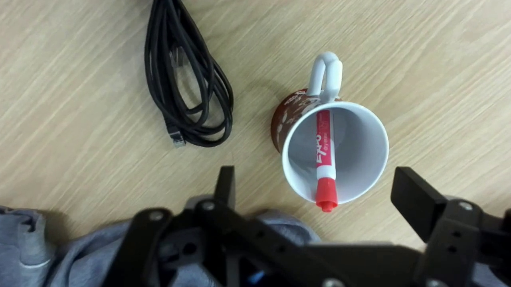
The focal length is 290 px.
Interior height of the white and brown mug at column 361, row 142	87 millimeters
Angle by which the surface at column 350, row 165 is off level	87°
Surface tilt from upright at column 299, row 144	85°
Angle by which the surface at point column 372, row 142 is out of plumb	5°
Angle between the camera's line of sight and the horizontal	71°
